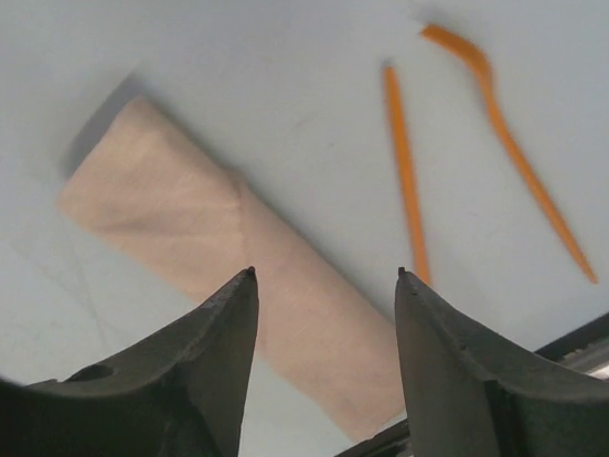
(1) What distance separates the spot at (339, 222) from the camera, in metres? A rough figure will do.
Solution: ~0.29 m.
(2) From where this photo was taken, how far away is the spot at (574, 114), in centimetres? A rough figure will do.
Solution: ~24 cm.
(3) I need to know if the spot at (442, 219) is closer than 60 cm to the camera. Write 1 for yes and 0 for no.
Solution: 1
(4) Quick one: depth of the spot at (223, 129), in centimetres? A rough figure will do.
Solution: ~29 cm.
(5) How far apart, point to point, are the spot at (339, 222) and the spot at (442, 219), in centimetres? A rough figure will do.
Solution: ~6 cm.
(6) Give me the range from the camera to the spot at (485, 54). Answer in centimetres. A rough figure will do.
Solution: ~24 cm.
